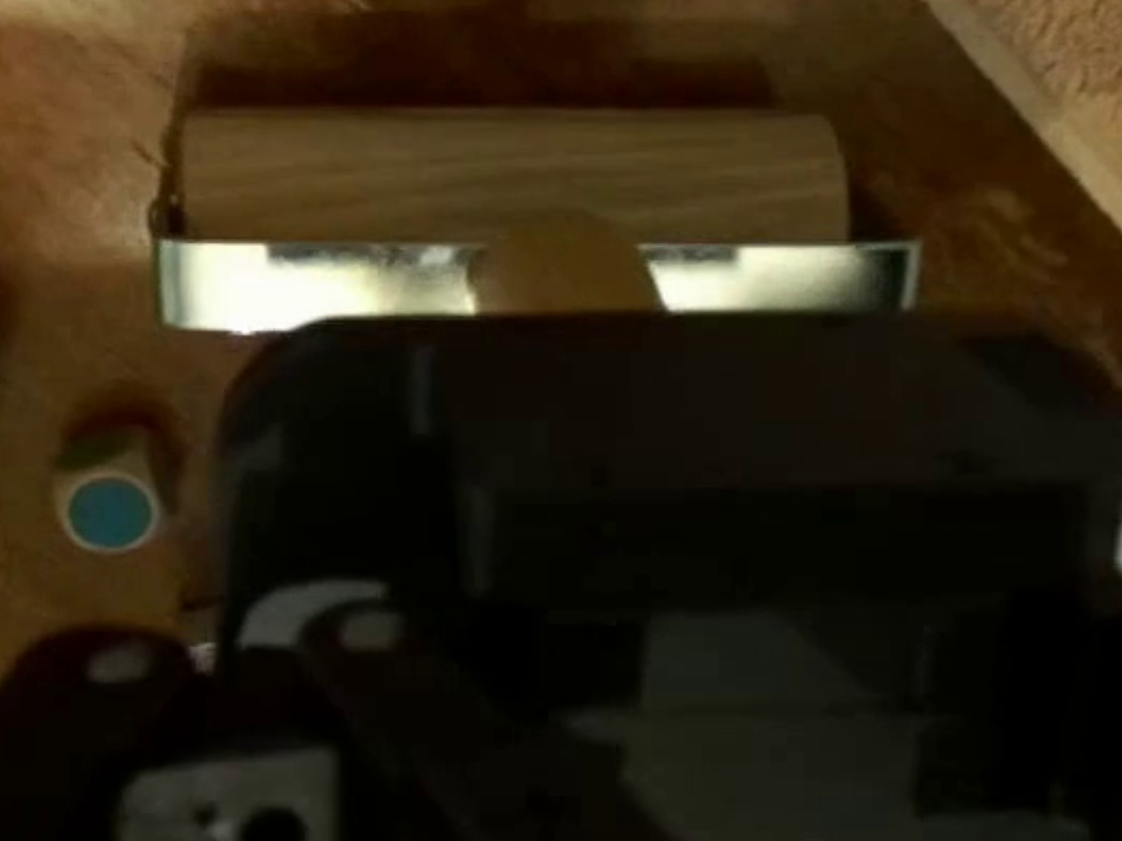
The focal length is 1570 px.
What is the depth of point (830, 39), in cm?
29.4
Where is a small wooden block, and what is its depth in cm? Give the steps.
Pixel: (114, 462)
Opposite edges: (97, 429), (119, 550)
Size in pixels = sqrt((119 - 97)^2 + (550 - 429)^2) = 123 px
Actual size ≈ 2.5 cm
Distance from the camera = focal length * actual size / size in pixels = 1570 * 2.5 / 123 = 31.9 cm
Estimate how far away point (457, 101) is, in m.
0.294
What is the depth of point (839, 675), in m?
0.142
